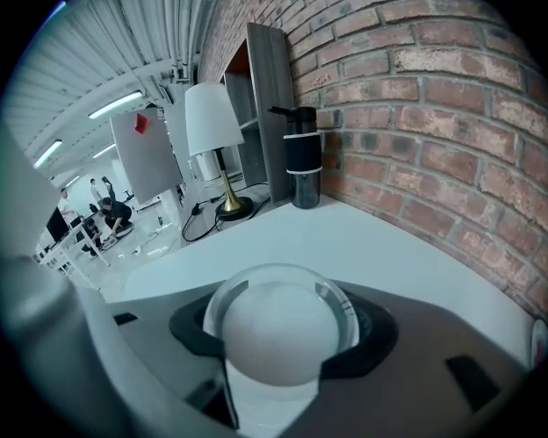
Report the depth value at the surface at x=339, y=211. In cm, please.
32.8 cm.
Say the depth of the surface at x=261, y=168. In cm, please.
64.5 cm.
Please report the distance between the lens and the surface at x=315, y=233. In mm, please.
273 mm.
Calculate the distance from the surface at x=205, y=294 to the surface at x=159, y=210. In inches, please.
154.1 in.
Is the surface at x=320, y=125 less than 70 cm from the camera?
Yes.
